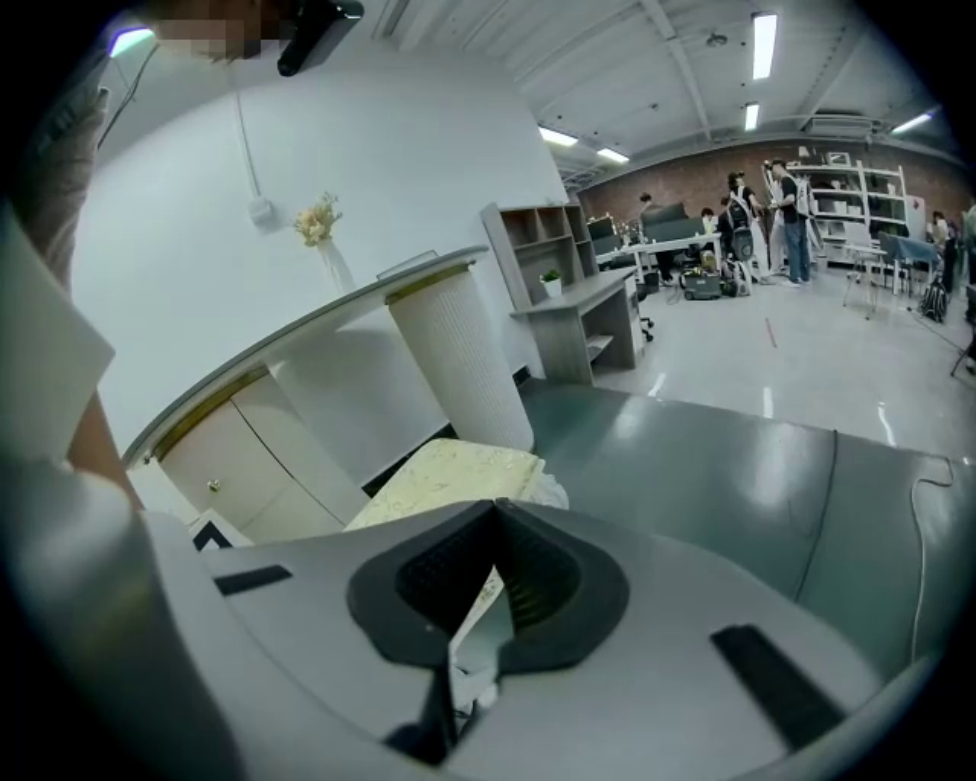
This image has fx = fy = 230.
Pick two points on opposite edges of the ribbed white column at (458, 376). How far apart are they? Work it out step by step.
Actual span ≈ 25.9 cm
Opposite edges: (432, 389), (504, 356)
Span in pixels = √((504 − 432)² + (389 − 356)²) = 79 px
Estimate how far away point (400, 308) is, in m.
0.601
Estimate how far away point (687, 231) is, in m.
2.117
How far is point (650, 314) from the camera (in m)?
2.388
